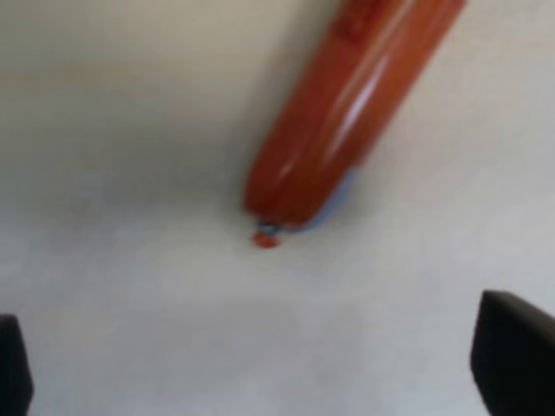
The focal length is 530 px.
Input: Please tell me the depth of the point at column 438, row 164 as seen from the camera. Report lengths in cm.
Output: 16.2 centimetres
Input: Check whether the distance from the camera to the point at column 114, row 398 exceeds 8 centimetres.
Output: yep
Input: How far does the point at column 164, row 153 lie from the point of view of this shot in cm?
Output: 16.1 centimetres
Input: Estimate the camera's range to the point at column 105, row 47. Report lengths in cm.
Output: 15.3 centimetres
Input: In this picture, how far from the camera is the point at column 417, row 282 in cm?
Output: 17.2 centimetres
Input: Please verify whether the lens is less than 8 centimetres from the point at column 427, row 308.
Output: nope
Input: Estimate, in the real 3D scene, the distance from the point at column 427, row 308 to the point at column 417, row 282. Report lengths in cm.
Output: 1.0 centimetres
